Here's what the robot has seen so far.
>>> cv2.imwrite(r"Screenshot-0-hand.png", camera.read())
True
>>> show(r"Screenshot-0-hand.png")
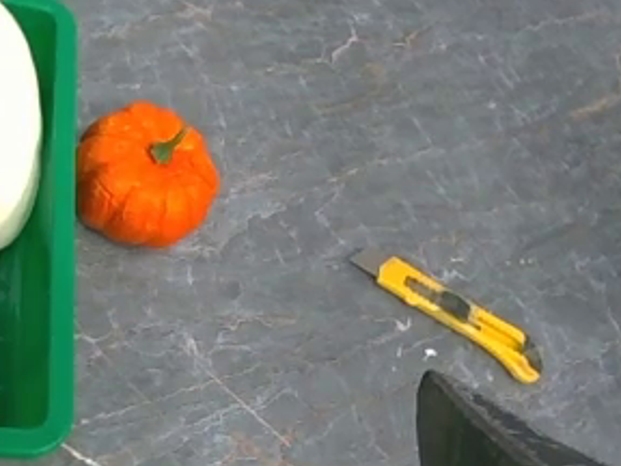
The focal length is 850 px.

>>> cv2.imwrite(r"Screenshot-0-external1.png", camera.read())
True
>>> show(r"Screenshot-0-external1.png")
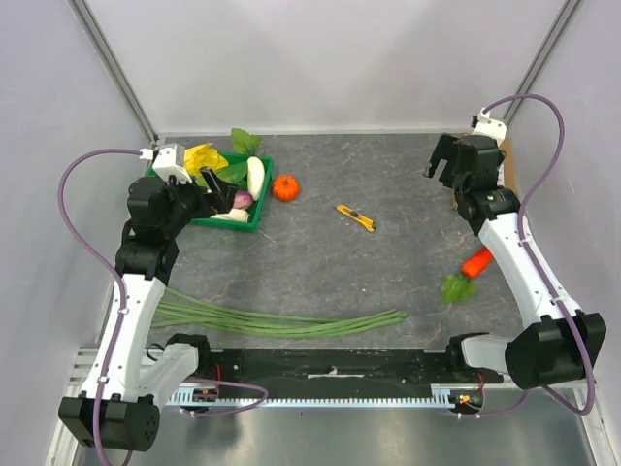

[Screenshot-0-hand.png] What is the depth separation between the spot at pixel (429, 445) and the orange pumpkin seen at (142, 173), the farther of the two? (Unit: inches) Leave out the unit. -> 11.6
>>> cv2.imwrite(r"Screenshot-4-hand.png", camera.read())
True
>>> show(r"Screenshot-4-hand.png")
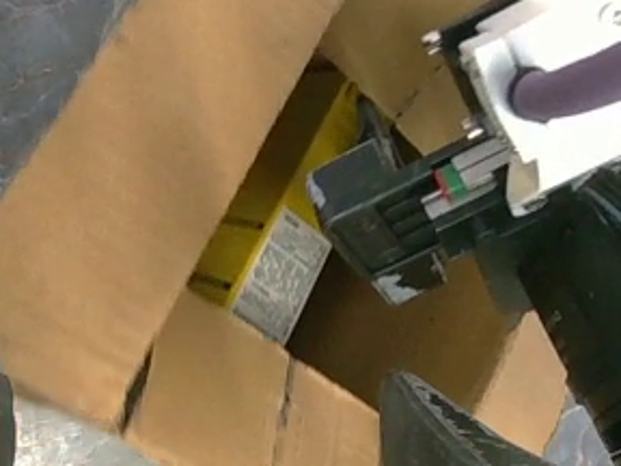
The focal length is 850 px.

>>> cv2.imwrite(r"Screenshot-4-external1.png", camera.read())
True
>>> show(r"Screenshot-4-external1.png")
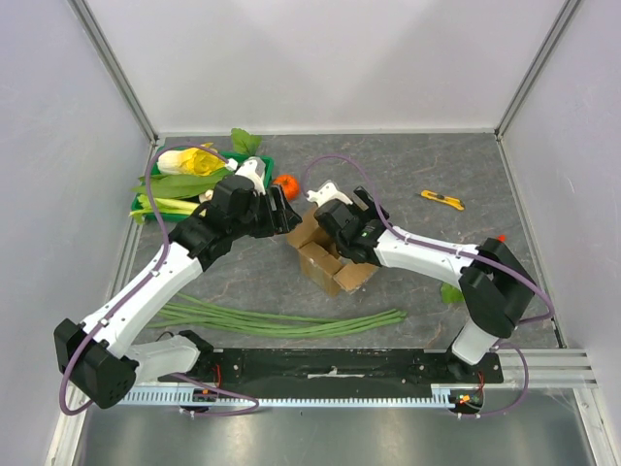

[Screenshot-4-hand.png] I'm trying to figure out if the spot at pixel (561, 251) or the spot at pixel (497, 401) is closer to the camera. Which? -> spot at pixel (561, 251)
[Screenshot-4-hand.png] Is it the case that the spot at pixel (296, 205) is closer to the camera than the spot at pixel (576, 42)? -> No
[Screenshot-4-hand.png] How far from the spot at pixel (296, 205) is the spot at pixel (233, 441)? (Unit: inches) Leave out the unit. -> 4.7
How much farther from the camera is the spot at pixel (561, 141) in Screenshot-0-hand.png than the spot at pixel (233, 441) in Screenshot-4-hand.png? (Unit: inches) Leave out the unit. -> 18.2
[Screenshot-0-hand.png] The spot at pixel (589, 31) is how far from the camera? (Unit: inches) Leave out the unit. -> 30.8
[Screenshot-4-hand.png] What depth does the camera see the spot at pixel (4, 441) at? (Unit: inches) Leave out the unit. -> 5.3
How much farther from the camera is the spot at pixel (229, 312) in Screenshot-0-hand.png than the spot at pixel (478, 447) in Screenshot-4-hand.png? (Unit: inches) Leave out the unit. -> 14.8
